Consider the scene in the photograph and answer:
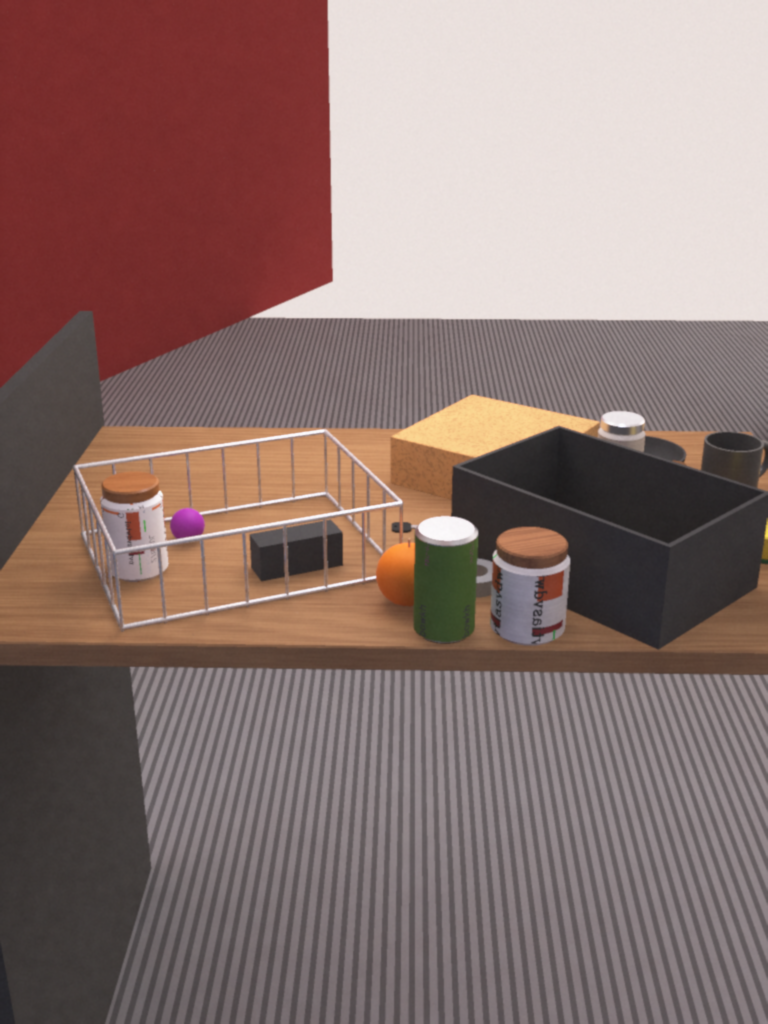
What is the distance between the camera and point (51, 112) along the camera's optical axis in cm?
439.0

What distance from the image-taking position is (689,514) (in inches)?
54.19

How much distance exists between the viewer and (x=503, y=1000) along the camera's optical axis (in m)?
1.930

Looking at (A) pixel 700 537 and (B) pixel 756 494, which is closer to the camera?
(A) pixel 700 537

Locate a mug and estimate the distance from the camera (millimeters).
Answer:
(735, 456), 1518 millimeters

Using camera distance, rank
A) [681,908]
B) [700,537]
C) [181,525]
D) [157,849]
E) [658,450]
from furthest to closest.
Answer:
[157,849]
[681,908]
[658,450]
[181,525]
[700,537]

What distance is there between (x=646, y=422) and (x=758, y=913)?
2.623 m

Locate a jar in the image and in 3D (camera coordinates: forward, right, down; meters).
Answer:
(529, 586), at (1.190, 0.149, 0.076)

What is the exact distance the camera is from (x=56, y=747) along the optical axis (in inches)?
63.35

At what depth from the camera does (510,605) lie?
3.960 ft

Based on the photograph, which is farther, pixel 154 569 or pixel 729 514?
pixel 154 569

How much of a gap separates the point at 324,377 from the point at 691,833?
3072mm

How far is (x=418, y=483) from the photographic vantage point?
5.231 ft

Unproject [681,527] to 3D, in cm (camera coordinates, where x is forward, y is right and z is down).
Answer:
(139.0, 35.7, 1.9)

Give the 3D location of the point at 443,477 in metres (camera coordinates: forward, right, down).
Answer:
(1.566, 0.080, -0.047)

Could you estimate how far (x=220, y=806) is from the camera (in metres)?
2.385

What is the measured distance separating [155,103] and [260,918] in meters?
3.825

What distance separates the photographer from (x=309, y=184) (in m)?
6.176

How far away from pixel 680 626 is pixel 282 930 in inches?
45.53
